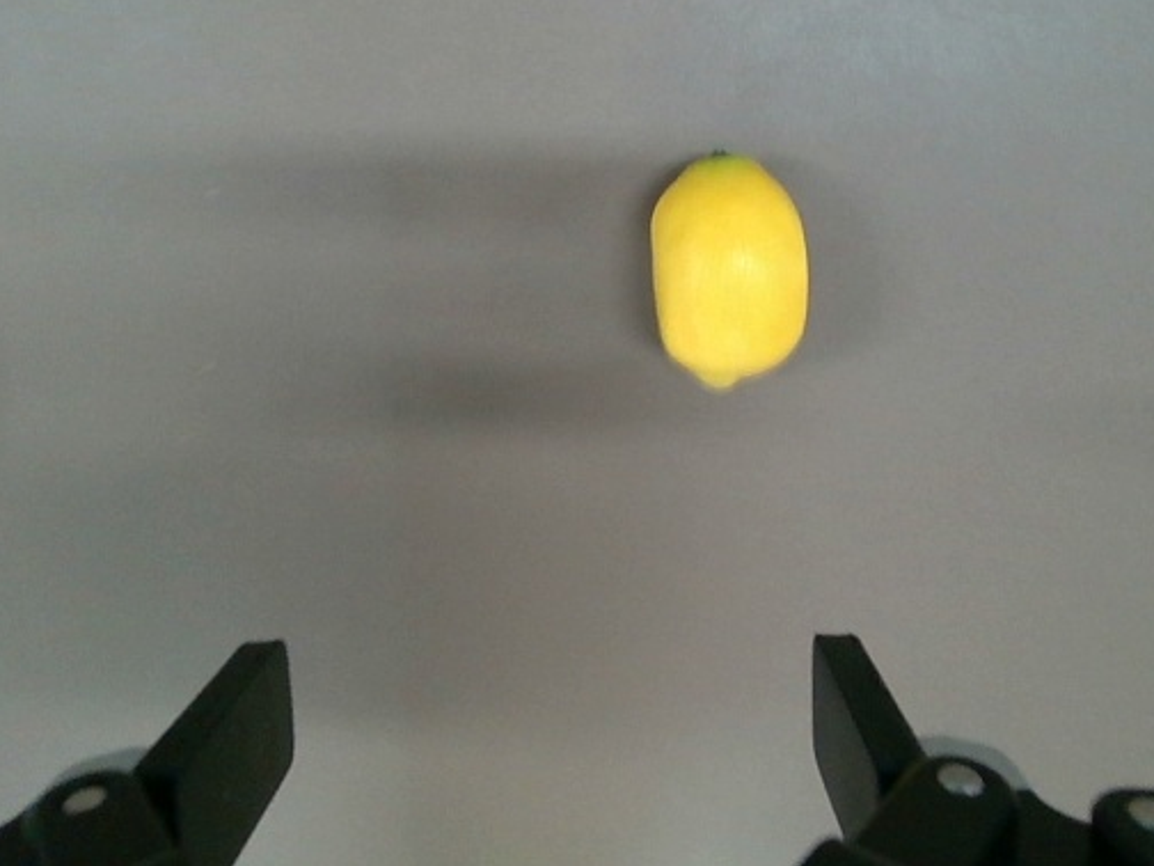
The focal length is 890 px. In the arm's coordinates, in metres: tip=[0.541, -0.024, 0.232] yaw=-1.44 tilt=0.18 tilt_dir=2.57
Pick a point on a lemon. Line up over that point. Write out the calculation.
Lemon: at (729, 246)
Where the gripper would land: (642, 333)
Gap right in the picture ≈ 0.036 m
Gap up in the picture ≈ 0.049 m
Picture right, in the arm's axes = (cos(yaw), sin(yaw)) = (cos(-1.44), sin(-1.44)) = (0.130, -0.991)
Picture up, in the arm's axes = (-sin(yaw), cos(yaw)) = (0.991, 0.130)
Move = gap right × picture right + gap up × picture up = 0.036 × (0.130, -0.991) + 0.049 × (0.991, 0.130) = (0.053, -0.029) m
New position = tip + move = (0.541, -0.024) + (0.053, -0.029) = (0.594, -0.053) m
Length of the move = √(0.053² + (-0.029)²) = 0.060 m
Lined up to begin with (within 0.02 m)? 0.060 ≥ 0.02, so no
